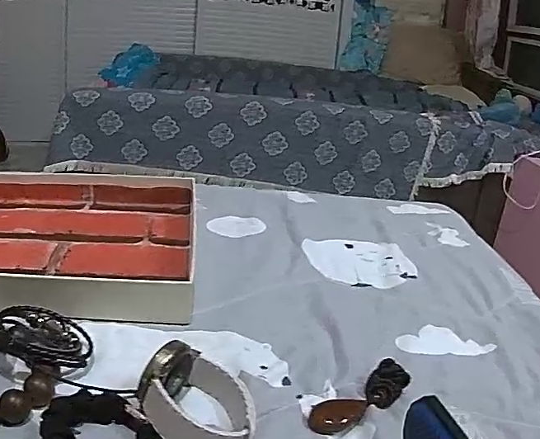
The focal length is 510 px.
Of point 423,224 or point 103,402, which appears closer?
point 103,402

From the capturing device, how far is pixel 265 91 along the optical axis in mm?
2883

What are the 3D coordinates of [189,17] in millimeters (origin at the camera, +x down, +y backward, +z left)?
(-1418, -3342, 522)

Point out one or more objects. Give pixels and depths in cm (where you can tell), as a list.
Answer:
- black scrunchie (100, 438): 24.3 cm
- brown pendant (343, 412): 28.3 cm
- watch (198, 405)

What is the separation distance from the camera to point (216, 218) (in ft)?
1.790

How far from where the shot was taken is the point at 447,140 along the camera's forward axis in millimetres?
1754

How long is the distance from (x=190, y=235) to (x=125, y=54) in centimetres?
277.4

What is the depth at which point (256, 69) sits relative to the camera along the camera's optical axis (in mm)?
3317

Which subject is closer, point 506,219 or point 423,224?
point 423,224

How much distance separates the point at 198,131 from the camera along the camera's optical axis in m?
1.619

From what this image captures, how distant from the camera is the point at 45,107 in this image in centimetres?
337.5

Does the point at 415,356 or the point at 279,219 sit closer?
the point at 415,356

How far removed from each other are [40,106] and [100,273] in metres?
3.431

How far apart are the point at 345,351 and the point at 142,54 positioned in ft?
9.737

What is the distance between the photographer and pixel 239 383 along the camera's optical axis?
0.917ft

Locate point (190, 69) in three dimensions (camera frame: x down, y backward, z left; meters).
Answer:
(-0.956, -3.119, 0.485)

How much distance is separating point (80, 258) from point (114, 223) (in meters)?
0.083

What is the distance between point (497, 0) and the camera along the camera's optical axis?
9.874 ft
